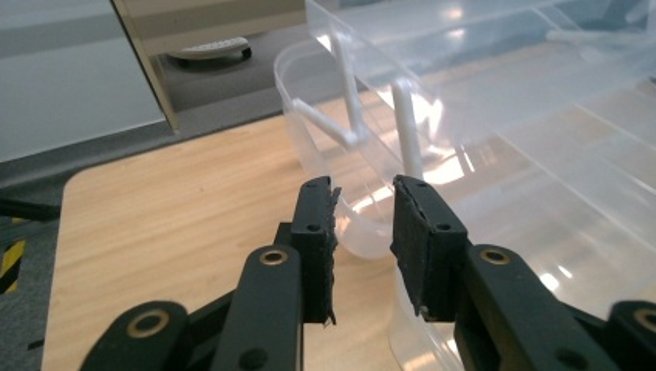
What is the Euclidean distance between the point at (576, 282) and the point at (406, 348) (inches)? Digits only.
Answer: 5.4
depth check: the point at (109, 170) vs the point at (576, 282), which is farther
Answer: point at (109, 170)
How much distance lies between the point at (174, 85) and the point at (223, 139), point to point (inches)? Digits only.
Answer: 45.5
